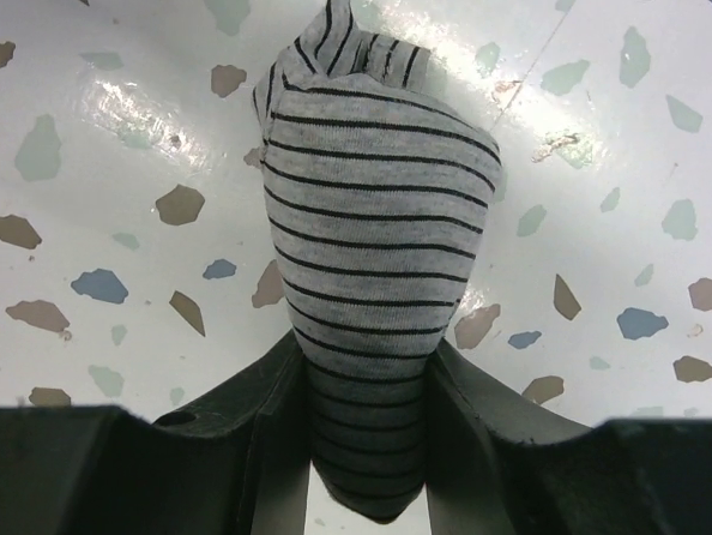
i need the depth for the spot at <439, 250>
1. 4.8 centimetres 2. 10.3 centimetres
2
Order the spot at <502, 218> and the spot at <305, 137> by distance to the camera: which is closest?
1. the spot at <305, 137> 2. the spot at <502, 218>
1
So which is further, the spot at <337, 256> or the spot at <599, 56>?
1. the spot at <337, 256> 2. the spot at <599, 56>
2
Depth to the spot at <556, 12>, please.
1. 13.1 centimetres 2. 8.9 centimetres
1
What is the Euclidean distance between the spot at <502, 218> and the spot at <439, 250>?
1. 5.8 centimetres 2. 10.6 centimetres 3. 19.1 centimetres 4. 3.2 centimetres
1
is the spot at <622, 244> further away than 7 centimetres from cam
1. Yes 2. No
1
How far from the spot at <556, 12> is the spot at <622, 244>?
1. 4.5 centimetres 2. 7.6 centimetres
2
